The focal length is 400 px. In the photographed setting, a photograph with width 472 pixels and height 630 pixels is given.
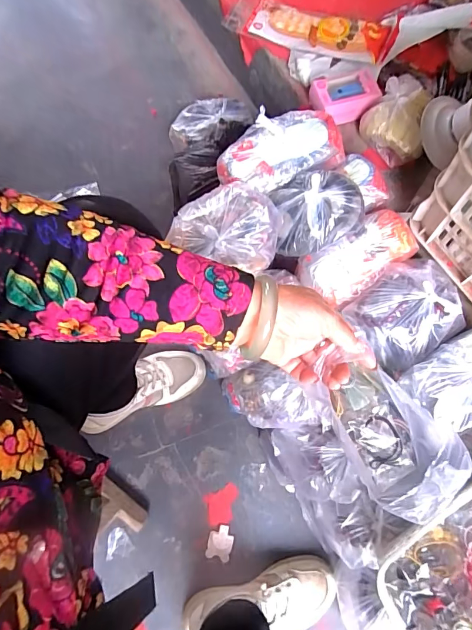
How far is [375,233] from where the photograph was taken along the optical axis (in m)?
0.587

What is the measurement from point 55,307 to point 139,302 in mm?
60

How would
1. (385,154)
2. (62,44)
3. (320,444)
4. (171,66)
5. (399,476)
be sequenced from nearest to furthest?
1. (399,476)
2. (320,444)
3. (385,154)
4. (171,66)
5. (62,44)

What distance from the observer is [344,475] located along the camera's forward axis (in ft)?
1.755

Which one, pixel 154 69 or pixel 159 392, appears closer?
pixel 159 392

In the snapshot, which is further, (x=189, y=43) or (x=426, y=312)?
(x=189, y=43)

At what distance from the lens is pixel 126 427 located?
74.8 cm

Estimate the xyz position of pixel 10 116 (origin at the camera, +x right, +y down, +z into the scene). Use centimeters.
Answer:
(-53.3, -47.3, 98.1)

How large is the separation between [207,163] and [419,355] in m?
0.506

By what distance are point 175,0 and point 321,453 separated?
126.6 centimetres

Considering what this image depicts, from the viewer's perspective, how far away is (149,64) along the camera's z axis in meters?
1.082

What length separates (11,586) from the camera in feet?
0.679

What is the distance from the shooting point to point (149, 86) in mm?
1042

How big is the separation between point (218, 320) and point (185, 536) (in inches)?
20.95

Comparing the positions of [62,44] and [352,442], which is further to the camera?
[62,44]

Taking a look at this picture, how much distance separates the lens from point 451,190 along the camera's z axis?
19.56 inches

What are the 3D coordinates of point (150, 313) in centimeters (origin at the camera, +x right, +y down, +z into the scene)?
(-6.5, -0.1, 31.2)

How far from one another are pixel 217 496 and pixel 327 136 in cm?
62.7

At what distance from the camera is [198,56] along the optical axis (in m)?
1.091

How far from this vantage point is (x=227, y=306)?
1.040 ft

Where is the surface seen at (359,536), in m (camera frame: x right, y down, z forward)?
(0.172, 0.306, 0.538)

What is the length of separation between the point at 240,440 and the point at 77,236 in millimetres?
526

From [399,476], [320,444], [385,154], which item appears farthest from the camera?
[385,154]
